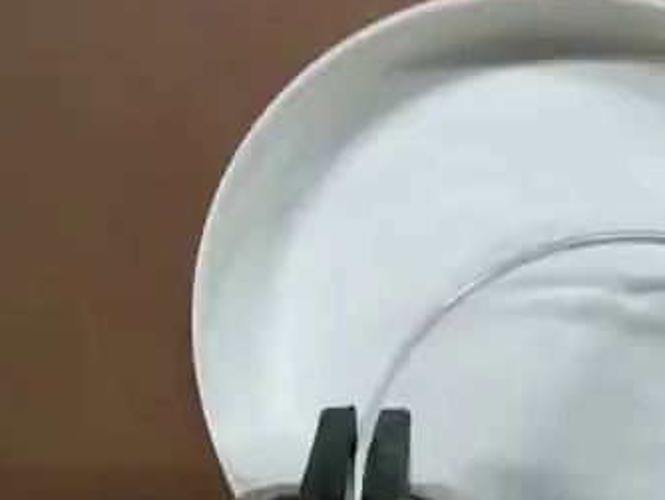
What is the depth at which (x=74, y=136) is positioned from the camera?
0.243m

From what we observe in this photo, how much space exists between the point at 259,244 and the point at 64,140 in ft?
0.260

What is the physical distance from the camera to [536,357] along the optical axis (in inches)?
7.43

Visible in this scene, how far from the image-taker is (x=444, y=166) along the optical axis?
0.612ft

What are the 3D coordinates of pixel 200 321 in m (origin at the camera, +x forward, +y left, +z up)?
(0.214, 0.035, -0.019)

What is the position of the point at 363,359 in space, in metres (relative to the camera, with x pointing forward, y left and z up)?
(0.212, -0.009, -0.029)

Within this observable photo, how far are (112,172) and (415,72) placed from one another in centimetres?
10.6

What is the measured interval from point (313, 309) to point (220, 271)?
0.027 m

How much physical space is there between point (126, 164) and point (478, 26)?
0.395ft

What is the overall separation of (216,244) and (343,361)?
1.85 inches

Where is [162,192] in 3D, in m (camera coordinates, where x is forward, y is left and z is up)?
(0.233, 0.050, 0.018)

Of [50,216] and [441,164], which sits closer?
[441,164]

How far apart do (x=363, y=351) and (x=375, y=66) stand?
0.078 meters

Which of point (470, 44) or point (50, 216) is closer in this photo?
point (470, 44)

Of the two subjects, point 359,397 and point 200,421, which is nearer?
point 359,397

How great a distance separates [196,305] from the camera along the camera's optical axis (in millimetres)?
212

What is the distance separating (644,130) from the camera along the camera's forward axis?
16.2 cm

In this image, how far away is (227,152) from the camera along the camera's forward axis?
218mm

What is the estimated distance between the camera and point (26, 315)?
27.4cm

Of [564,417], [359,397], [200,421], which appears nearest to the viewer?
[564,417]

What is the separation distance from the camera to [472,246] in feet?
0.619

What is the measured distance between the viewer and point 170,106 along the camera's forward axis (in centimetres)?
22.3

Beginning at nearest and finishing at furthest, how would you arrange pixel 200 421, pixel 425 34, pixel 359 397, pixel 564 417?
pixel 425 34 → pixel 564 417 → pixel 359 397 → pixel 200 421
